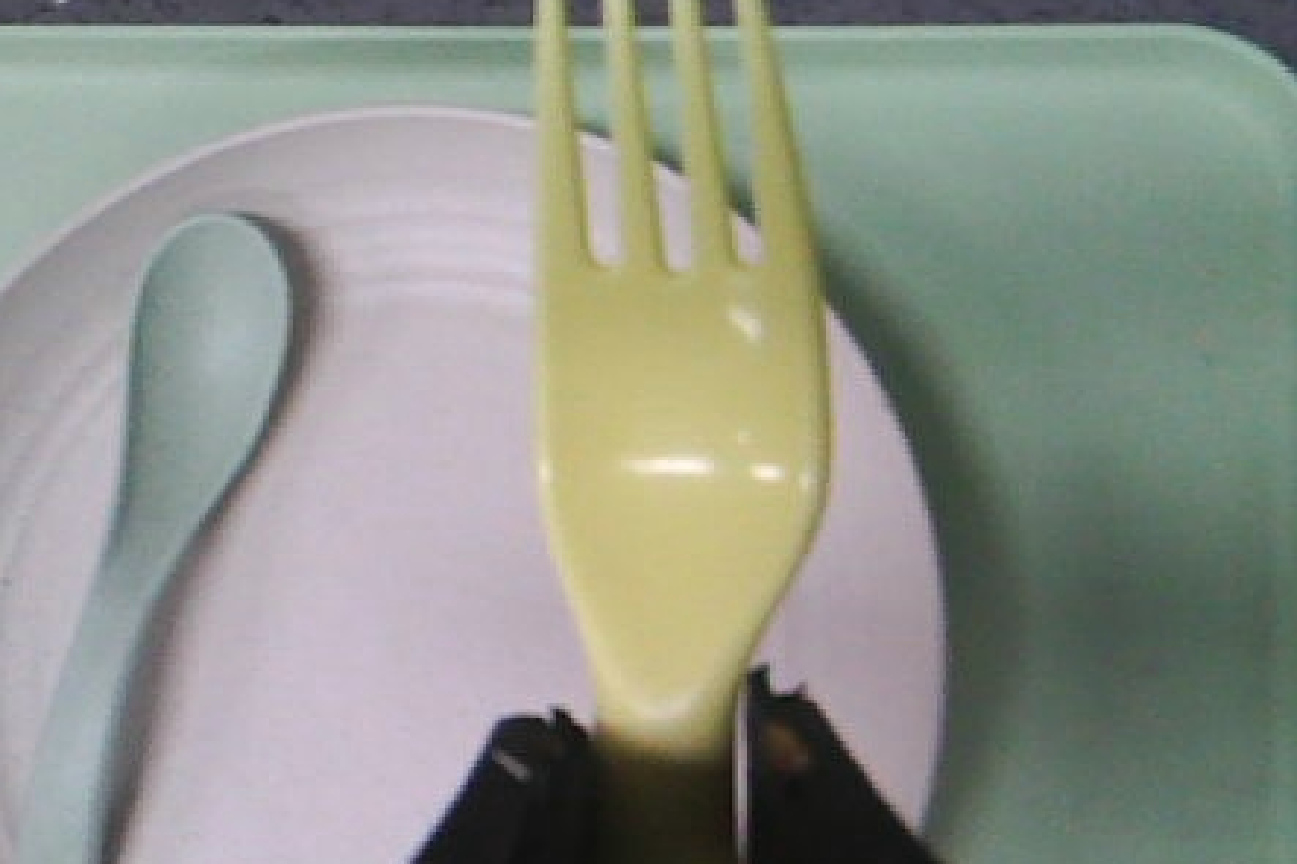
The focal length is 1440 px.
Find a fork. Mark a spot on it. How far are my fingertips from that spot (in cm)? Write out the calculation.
Where the fingertips would meet: at (672, 821), depth ≈ 11.7 cm
Fork: at (686, 423), depth ≈ 11.7 cm
Ahead = object depth − fingertip depth = 11.7 − 11.7 = 0.0 cm
Right of the fingertips ≈ 0.1 cm
Down from the fingertips ≈ -3.2 cm
Straight-line distance = √(ahead² + right² + down²) = √(0.0² + 0.1² + (-3.2)²) = 3.2 cm
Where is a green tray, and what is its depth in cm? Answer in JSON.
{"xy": [1084, 224], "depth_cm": 31.1}
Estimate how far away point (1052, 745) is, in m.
0.29
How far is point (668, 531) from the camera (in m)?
0.11
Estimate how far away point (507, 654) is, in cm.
30.8
